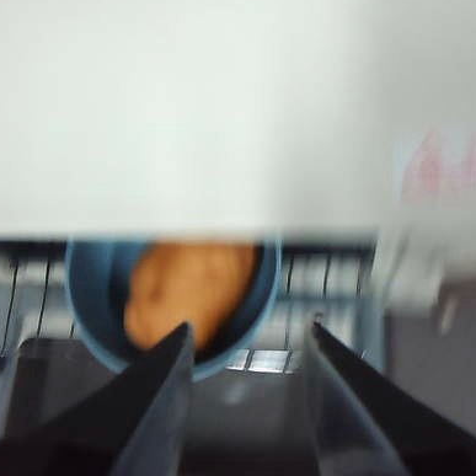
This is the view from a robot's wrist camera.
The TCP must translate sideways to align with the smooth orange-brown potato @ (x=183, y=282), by 0.036 m to the left.
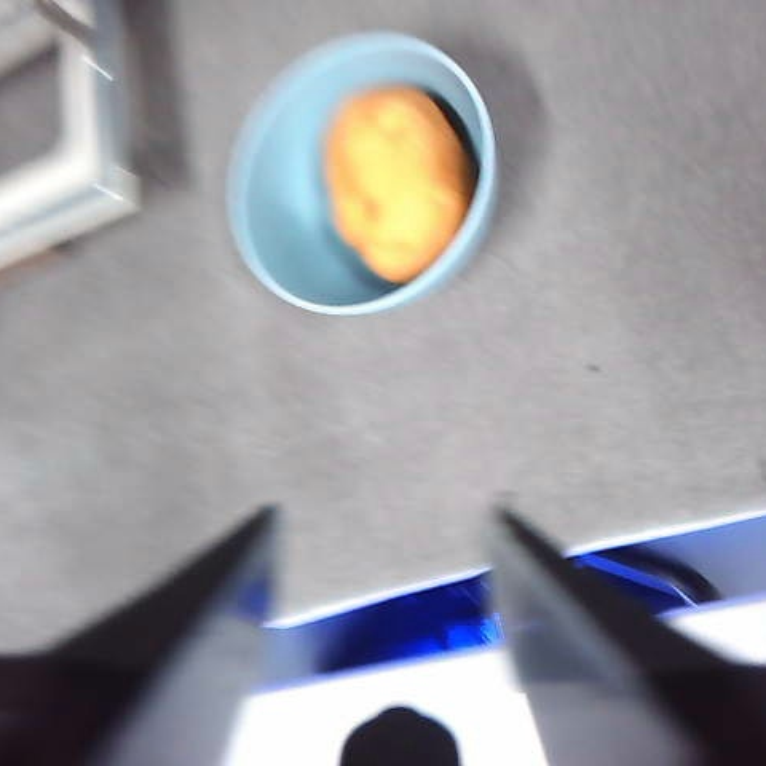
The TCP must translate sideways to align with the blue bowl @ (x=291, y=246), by 0.047 m to the left.
